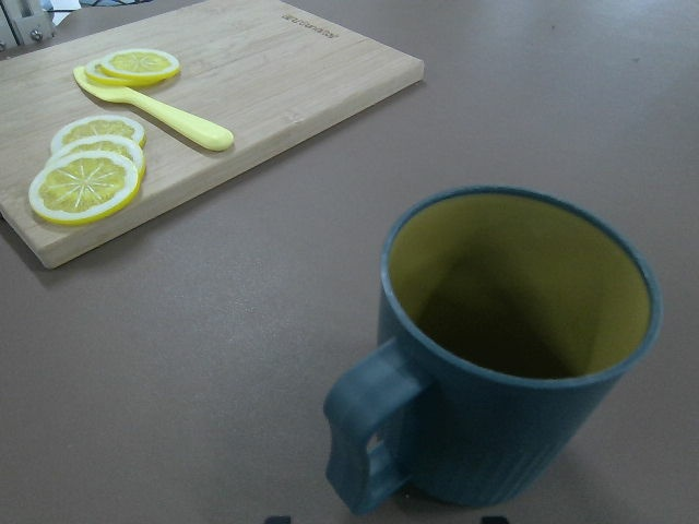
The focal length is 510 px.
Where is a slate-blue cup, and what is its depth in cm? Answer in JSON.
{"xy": [520, 306], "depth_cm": 20.7}
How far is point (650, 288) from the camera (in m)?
0.149
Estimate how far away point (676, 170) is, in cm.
36.0
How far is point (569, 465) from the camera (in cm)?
21.0
